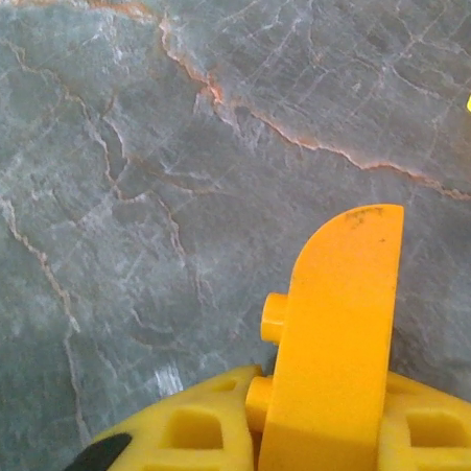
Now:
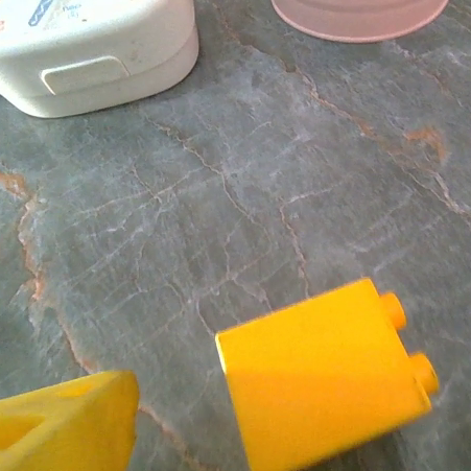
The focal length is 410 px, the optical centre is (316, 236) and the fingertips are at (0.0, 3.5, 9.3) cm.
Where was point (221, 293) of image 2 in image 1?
[414, 55]
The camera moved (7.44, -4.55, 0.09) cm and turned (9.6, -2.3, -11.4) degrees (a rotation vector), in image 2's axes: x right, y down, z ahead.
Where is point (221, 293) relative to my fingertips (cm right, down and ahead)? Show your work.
Match in image 1: (414, 55)
Lens distortion: small
With the camera's turn undone = (414, 55) rotated by (-9.6, 2.3, 11.4) degrees = (452, 153)
Parallax in x = 452 - 221 = 231 px
Pixels from centre = 452 - 316 = 136 px
Depth = (focal length * move right - pixels from centre * move ahead) / parallax = (410 * 7.44 - 136 * 0.09) / 231 = (3050.4 - 12.24) / 231 = 3038.16 / 231 = 13.2 cm
Right of the camera = (x - centre x) * depth / focal length = (221 - 316) * 13.2 / 410 = -3.1 cm
Down from the camera = (y - centre y) * depth / focal length = (293 - 236) * 13.2 / 410 = 1.8 cm
Offset = (right, down, depth) - fingertips = (-3.1, 1.8, 13.2) - (0.0, 3.5, 9.3) = (-3.1, -1.7, 3.9) cm
Between the fingers? no
